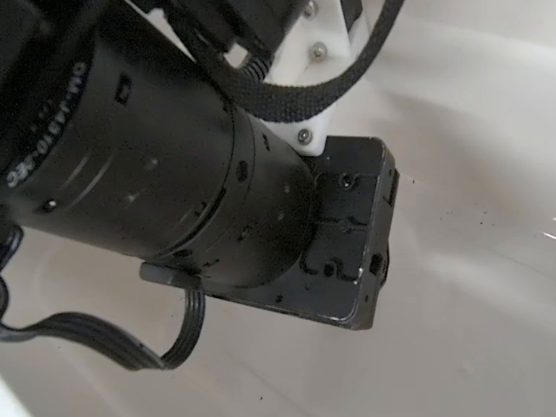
Question: Which is more close to camera, the point at <108, 45> or the point at <336, 163>?
Answer: The point at <108, 45>.

Question: Using depth, how far is the point at <470, 96> from the point at <336, 163> (centimeters)? A rough figure will do.
Answer: 10 centimetres.

Question: Is it the point at <503, 198> or the point at <454, 29> that's farther from the camera?
Answer: The point at <503, 198>.

Question: How far do you reckon the point at <186, 123> is from the point at <503, 198> (centimeters)? A rough figure will do.
Answer: 23 centimetres.

Question: What distance is the point at <186, 123> from the camera at (centimeters)? A rough figure will do.
Answer: 12 centimetres.

